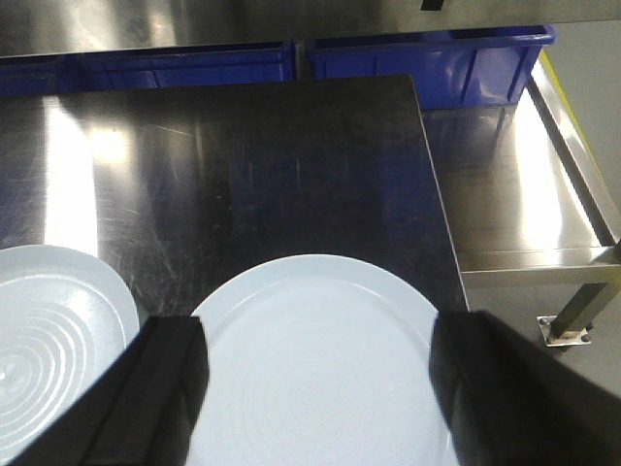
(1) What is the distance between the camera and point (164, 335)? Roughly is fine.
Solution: 10 cm
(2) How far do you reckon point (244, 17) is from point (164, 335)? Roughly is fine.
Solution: 38 cm
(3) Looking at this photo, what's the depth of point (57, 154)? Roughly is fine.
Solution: 44 cm
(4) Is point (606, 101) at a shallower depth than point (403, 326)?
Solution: no
